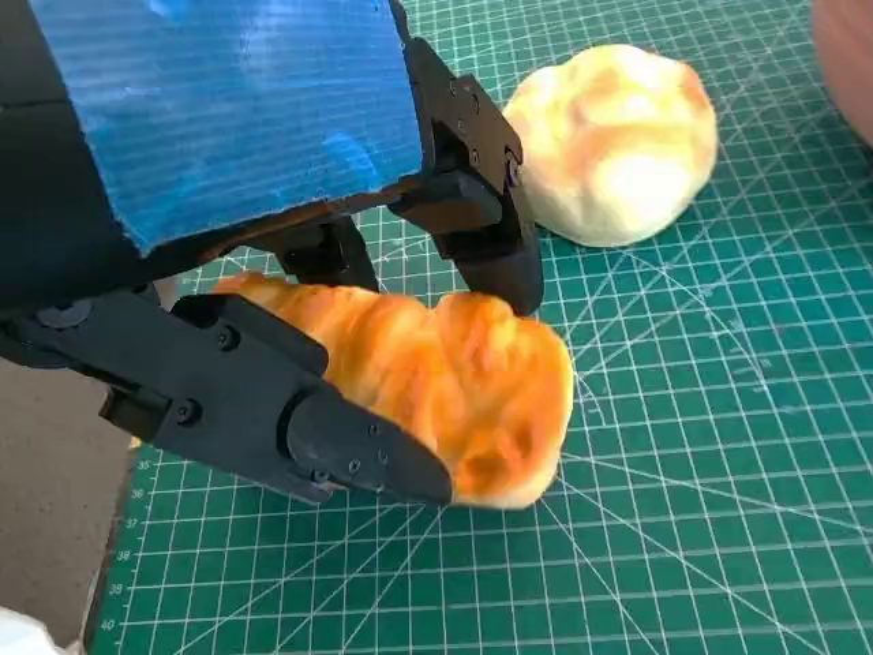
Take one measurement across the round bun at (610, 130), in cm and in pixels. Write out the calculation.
Actual size ≈ 7.1 cm
Endpoints: (580, 51), (652, 236)
Size in pixels = √((652 - 580)² + (236 - 51)²) = 199 px
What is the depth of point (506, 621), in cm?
14.5
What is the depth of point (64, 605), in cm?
16.2
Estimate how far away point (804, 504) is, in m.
0.151
